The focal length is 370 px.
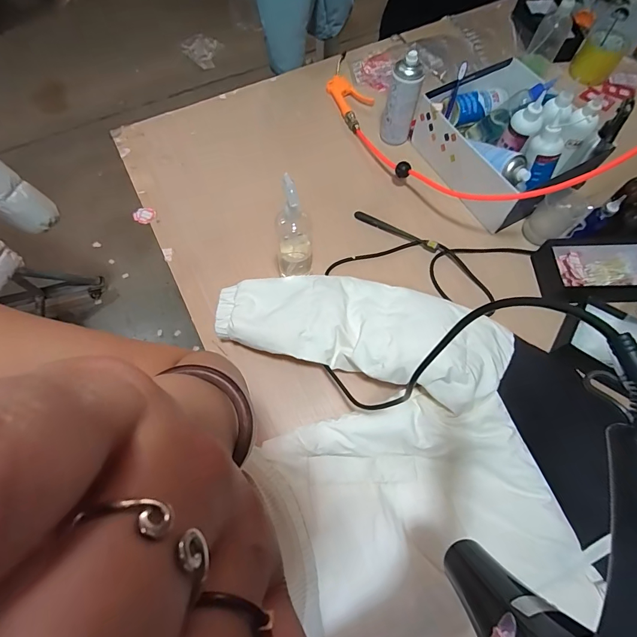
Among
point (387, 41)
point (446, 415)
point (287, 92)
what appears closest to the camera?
point (446, 415)

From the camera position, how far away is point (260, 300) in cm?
64.6

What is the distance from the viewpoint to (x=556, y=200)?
801 millimetres

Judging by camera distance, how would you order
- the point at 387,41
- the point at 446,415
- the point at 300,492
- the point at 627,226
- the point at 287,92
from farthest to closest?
1. the point at 387,41
2. the point at 287,92
3. the point at 627,226
4. the point at 446,415
5. the point at 300,492

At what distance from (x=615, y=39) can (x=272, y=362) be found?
1.141m

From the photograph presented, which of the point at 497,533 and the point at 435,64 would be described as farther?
the point at 435,64

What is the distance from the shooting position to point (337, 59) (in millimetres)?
973

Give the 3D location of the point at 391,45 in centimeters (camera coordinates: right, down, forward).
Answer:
(20.1, -74.7, 101.6)

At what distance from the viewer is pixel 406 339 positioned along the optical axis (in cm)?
59.6

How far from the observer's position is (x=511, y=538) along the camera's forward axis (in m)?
0.538

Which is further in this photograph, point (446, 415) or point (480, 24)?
point (480, 24)

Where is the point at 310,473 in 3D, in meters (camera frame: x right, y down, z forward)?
(-0.012, 0.232, 0.556)

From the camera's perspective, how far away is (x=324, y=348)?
0.608 meters

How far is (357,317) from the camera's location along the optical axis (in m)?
0.628

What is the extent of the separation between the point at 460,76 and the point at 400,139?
0.540 feet

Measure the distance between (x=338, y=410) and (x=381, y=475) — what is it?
4.85 inches

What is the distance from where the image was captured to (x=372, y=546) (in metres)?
0.494

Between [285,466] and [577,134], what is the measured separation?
2.729 feet

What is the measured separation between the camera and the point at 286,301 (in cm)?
64.0

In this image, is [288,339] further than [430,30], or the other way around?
[430,30]

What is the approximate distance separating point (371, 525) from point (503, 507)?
8.23 inches

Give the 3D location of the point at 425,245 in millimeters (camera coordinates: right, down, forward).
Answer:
(218, -149, 758)

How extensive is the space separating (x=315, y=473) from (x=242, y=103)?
865 millimetres
